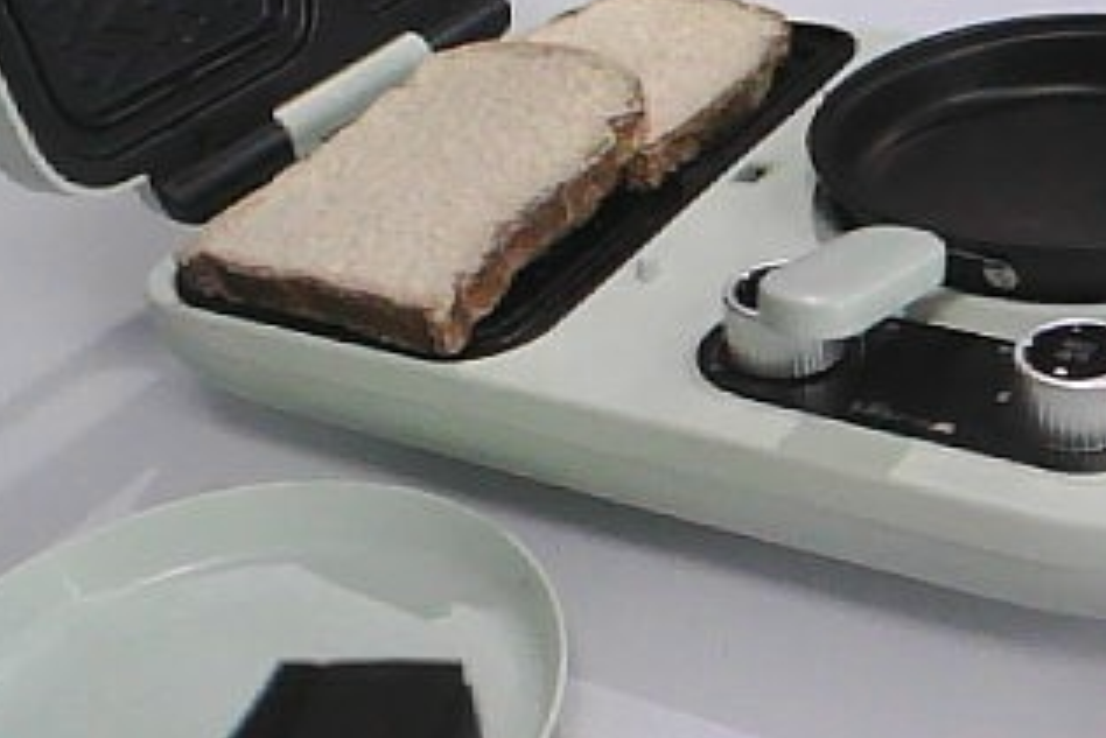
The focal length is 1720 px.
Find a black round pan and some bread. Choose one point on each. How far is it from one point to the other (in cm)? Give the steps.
Black round pan: at (1090, 159), depth ≈ 56.1 cm
Bread: at (400, 229), depth ≈ 50.8 cm
Offset across the image ≈ 21.4 cm
Depth offset = 56.1 − 50.8 = 5.3 cm
Straight-line distance = √(offset across the image² + depth offset²) = √(21.4² + 5.3²) = 22.0 cm
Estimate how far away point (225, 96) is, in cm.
58.7
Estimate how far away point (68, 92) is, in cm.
53.7
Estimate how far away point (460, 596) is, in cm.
47.4
